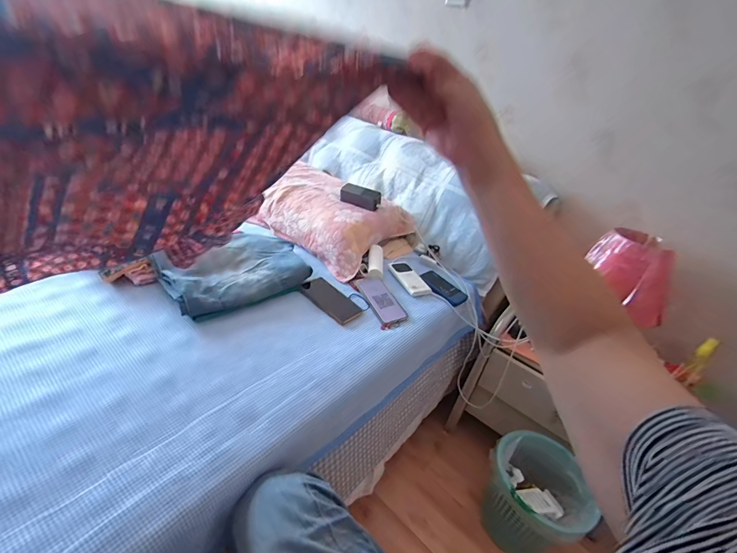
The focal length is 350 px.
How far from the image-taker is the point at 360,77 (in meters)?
0.35

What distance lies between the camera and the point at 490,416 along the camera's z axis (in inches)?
43.41

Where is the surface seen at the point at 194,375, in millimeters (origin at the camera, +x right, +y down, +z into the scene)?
(-313, 179, 628)

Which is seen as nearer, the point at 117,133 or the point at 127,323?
the point at 117,133

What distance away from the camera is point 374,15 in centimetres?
156.2

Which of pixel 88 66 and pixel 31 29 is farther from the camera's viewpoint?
pixel 88 66

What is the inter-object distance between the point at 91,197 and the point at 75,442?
1.207ft

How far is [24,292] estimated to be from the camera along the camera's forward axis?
27.07 inches

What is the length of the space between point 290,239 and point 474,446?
92.4 centimetres

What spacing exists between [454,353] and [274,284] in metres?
0.59

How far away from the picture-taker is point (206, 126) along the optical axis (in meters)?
0.35

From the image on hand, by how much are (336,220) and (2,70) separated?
0.86 m

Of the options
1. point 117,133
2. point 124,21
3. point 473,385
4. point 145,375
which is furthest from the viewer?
point 473,385

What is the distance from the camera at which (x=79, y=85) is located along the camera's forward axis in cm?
21.7

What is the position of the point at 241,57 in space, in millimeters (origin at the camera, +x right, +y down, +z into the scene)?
(-98, -170, 270)

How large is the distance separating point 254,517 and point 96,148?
49.1 cm

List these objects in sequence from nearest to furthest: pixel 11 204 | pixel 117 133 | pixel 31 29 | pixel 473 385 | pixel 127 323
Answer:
pixel 31 29 → pixel 117 133 → pixel 11 204 → pixel 127 323 → pixel 473 385

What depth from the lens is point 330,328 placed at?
80.7 centimetres

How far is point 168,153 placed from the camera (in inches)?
14.13

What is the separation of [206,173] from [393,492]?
3.219ft

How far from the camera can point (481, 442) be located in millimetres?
1243

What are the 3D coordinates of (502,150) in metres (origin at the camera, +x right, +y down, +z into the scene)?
(0.139, -0.130, 0.361)
